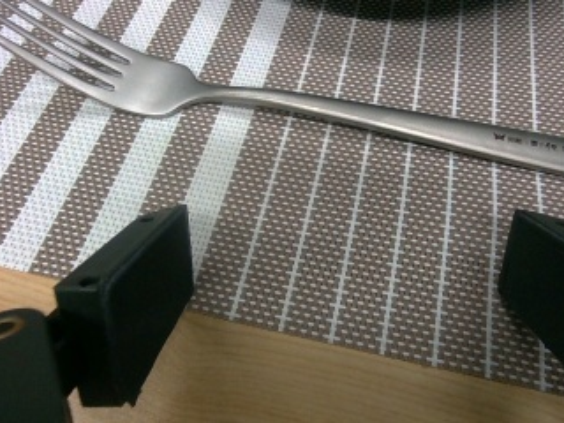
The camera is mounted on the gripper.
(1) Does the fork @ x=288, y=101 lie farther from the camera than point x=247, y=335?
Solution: yep
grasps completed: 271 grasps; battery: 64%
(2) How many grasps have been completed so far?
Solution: 271 grasps
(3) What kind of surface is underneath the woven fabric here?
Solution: It is a light brown, wooden-looking surface.
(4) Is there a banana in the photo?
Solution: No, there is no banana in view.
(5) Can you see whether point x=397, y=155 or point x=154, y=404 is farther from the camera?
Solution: point x=397, y=155
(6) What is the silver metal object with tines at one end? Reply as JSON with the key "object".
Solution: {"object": "fork"}
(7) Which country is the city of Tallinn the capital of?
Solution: Tallinn is the capital of Estonia.
